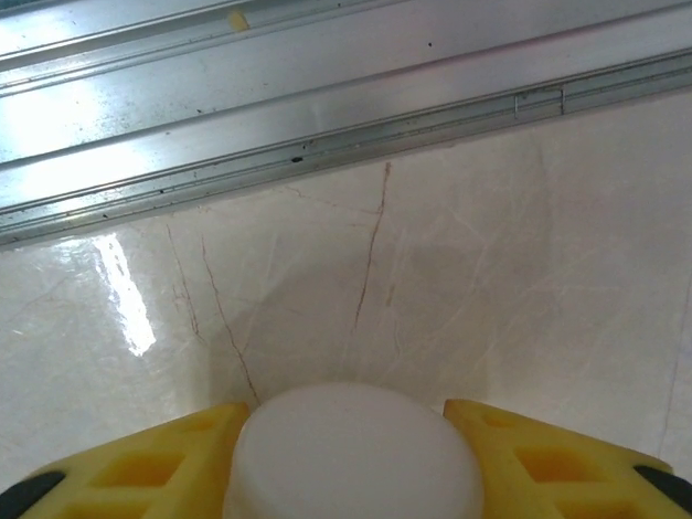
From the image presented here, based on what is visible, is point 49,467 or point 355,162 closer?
point 49,467

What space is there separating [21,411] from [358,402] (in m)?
0.077

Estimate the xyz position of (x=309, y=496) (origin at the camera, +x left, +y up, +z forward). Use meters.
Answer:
(0.005, -0.033, 0.061)

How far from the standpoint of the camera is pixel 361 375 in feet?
0.318

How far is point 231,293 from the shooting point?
9.0 cm

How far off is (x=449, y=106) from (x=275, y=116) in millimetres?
36

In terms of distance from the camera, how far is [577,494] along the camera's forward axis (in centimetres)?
5.7

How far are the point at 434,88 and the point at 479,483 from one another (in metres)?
0.073

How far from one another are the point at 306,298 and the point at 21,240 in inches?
2.34

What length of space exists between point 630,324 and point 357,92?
7.9 cm

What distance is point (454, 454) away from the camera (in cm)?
7.1

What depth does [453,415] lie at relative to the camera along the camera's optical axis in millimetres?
84

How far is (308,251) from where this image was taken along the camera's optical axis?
0.089m

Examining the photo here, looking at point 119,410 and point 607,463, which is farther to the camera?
point 119,410

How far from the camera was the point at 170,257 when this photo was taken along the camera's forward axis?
0.287 ft

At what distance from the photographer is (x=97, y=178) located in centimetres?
9.1

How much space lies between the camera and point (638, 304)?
96 millimetres

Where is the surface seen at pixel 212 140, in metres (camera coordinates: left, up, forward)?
(0.028, 0.025, 0.090)

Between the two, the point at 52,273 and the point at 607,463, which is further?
the point at 52,273

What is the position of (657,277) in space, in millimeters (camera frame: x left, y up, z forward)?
(-68, -4, 94)

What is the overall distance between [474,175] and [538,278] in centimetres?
2.7
